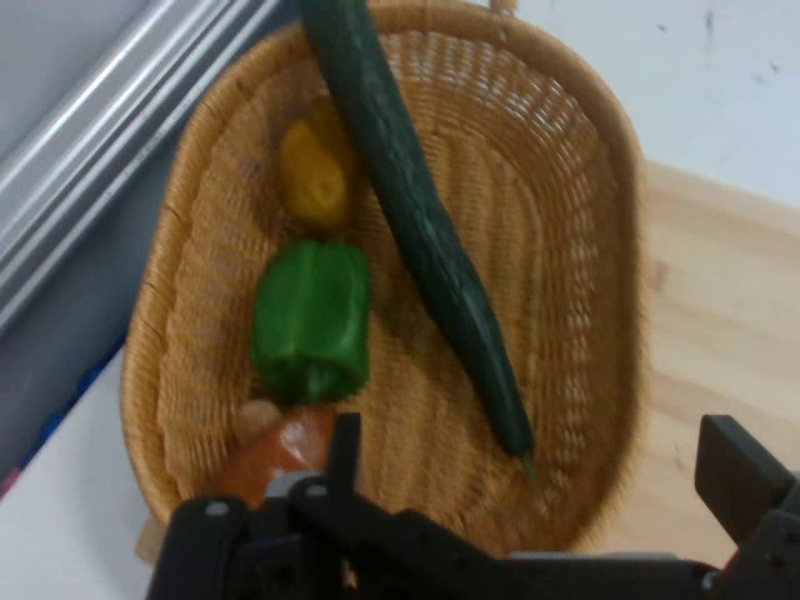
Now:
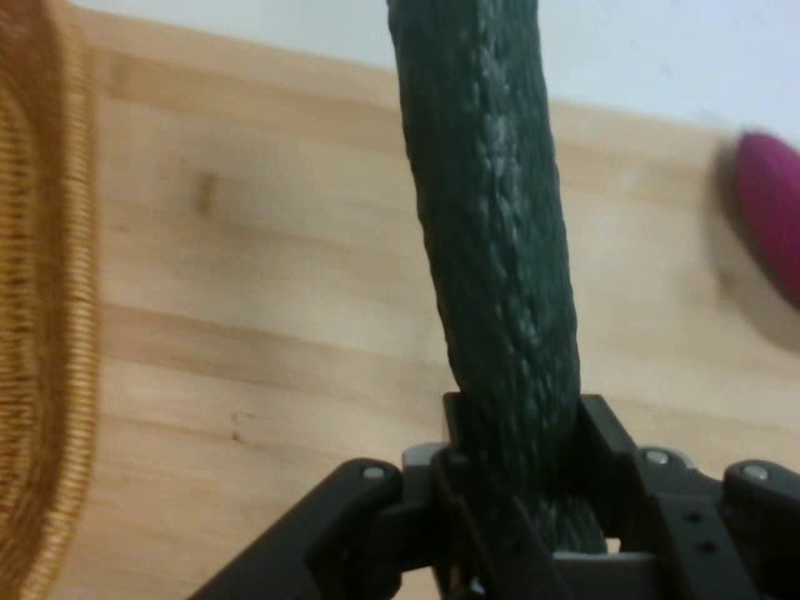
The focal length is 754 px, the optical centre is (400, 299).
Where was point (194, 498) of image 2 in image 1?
[642, 501]
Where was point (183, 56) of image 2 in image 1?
[646, 182]
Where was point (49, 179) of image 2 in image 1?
[559, 248]
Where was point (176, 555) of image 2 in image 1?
[627, 543]
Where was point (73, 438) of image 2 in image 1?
[640, 408]
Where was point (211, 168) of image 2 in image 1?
[664, 261]
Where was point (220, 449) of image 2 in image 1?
[664, 468]
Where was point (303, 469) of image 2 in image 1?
hidden
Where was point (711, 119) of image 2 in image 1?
out of view
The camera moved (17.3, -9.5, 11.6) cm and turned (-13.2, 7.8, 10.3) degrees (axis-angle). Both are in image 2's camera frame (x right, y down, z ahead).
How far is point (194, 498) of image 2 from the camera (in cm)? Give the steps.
Same point in image 1: (642, 501)
Lens distortion: small
With the camera's turn undone = (642, 501) rotated by (13.2, -7.8, -10.3) degrees = (543, 285)
Parallax in x = 543 - 194 = 349 px
Pixels from centre = 543 - 400 = 143 px
Depth = (focal length × move right - pixels from centre × move ahead) / parallax = (754 × 17.3 - 143 × 11.6) / 349 = (13044.2 - 1658.8) / 349 = 11385.4 / 349 = 32.6 cm
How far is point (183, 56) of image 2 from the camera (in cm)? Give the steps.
Same point in image 1: (646, 182)
Lens distortion: small
With the camera's turn undone = (646, 182) rotated by (13.2, -7.8, -10.3) degrees = (508, -34)
Parallax in x = 508 - 183 = 325 px
Pixels from centre = 508 - 400 = 108 px
Depth = (focal length × move right - pixels from centre × move ahead) / parallax = (754 × 17.3 - 108 × 11.6) / 325 = (13044.2 - 1252.8) / 325 = 11791.4 / 325 = 36.3 cm
